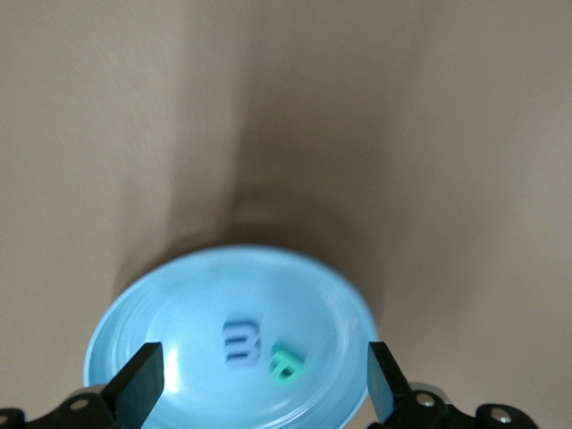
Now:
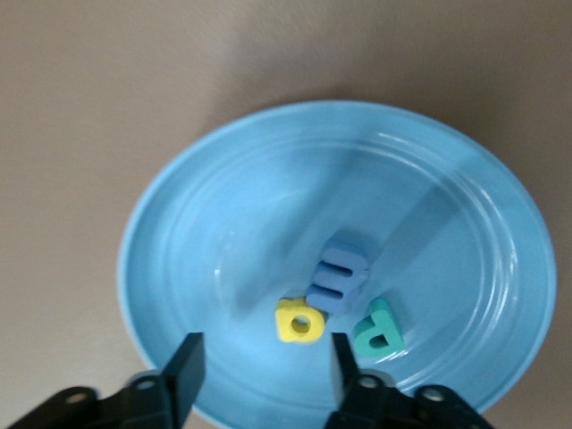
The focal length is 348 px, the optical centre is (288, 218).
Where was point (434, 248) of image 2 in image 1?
[294, 304]
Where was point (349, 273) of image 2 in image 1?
[245, 339]
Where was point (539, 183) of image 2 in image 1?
[339, 246]
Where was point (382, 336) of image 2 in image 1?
[286, 369]
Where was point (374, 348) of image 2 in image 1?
[284, 377]
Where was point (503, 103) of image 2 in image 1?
[294, 211]
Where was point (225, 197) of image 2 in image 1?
[147, 321]
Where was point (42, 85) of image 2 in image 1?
out of view
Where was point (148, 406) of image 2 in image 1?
on the gripper
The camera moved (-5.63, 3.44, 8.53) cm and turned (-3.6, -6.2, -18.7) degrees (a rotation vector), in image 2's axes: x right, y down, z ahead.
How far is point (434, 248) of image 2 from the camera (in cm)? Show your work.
Match in image 1: (294, 304)
Lens distortion: small
Corrected for the turn = (294, 304) rotated by (3.6, 6.2, 18.7) degrees = (307, 285)
Parallax in x = 307 − 434 = -127 px
Pixels from centre = 307 − 288 = 19 px
Depth = (focal length × move right − pixels from centre × move ahead) / parallax = (348 × (-5.63) − 19 × 8.53) / (-127) = (-1959.24 − 162.07) / (-127) = -2121.31 / (-127) = 16.7 cm
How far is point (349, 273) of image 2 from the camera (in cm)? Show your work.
Match in image 1: (245, 339)
Lens distortion: small
Corrected for the turn = (245, 339) rotated by (3.6, 6.2, 18.7) degrees = (251, 301)
Parallax in x = 251 − 349 = -98 px
Pixels from centre = 251 − 288 = -37 px
Depth = (focal length × move right − pixels from centre × move ahead) / parallax = (348 × (-5.63) − (-37) × 8.53) / (-98) = (-1959.24 − (-315.61)) / (-98) = -1643.63 / (-98) = 16.8 cm
